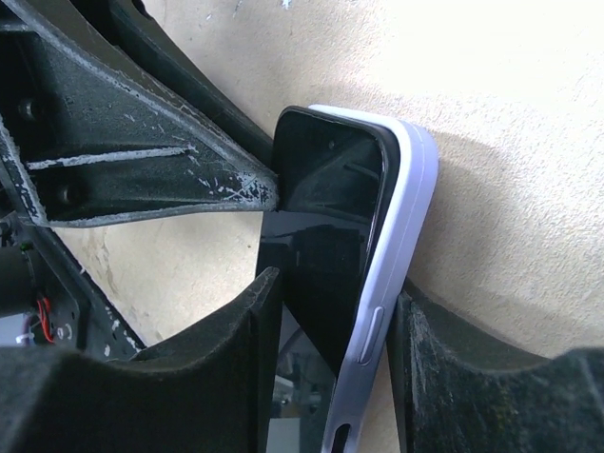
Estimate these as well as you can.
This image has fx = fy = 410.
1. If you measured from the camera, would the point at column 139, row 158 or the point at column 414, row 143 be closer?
The point at column 414, row 143.
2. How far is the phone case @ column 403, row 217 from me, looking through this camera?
Approximately 101mm.
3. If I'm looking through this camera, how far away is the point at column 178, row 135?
Around 140mm.
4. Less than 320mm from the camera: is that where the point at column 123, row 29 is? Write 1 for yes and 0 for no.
1
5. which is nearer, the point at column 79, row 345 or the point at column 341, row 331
The point at column 341, row 331 is closer to the camera.
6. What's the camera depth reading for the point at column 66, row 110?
140mm.
